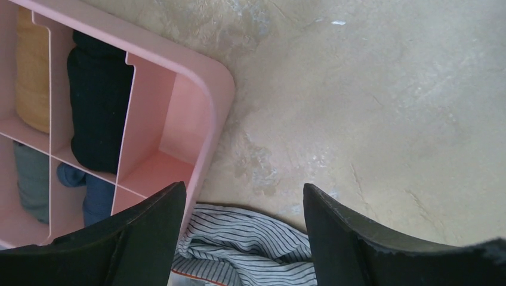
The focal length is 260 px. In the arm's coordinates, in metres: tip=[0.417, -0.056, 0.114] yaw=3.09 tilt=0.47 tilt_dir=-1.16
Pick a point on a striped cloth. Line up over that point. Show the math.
Striped cloth: at (239, 249)
Going straight down, the gripper lands at: (272, 128)
Gap right in the image ~ -0.033 m
Gap up in the image ~ -0.156 m
Image right, in the arm's axes = (cos(yaw), sin(yaw)) = (cos(3.09), sin(3.09)) = (-0.999, 0.052)
Image up, in the arm's axes = (-sin(yaw), cos(yaw)) = (-0.052, -0.999)
Move = gap right * image right + gap up * image up = -0.033 * (-0.999, 0.052) + (-0.156) * (-0.052, -0.999) = (0.041, 0.154) m
New position = tip + move = (0.417, -0.056) + (0.041, 0.154) = (0.458, 0.098) m
Distance to move = sqrt(0.041**2 + 0.154**2) = 0.159 m
Lined up before moving (within 0.02 m)? 0.159 >= 0.02, so no
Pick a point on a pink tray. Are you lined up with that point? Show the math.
Pink tray: at (181, 93)
Going straight down, the gripper lands at: (272, 128)
Gap right in the image ~ -0.085 m
Gap up in the image ~ 0.028 m
Image right, in the arm's axes = (cos(yaw), sin(yaw)) = (cos(3.09), sin(3.09)) = (-0.999, 0.052)
Image up, in the arm's axes = (-sin(yaw), cos(yaw)) = (-0.052, -0.999)
Move = gap right * image right + gap up * image up = -0.085 * (-0.999, 0.052) + 0.028 * (-0.052, -0.999) = (0.083, -0.032) m
New position = tip + move = (0.417, -0.056) + (0.083, -0.032) = (0.500, -0.088) m
Distance to move = sqrt(0.083**2 + (-0.032)**2) = 0.089 m
Lined up (within 0.02 m)? 0.089 >= 0.02, so no
